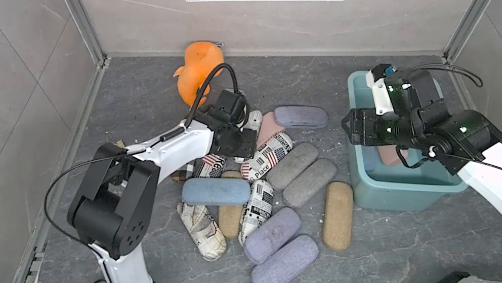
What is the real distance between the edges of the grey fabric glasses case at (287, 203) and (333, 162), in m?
0.16
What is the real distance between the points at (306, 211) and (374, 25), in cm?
63.3
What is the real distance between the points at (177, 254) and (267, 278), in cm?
21.3
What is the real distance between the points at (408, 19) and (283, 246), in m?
0.79
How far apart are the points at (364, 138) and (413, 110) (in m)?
0.12
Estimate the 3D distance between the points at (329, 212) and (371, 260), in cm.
13.6
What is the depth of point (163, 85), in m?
1.15
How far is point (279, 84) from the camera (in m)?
1.16
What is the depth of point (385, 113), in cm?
65.8
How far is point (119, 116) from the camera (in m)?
1.08
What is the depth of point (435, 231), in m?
0.87
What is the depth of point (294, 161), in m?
0.95
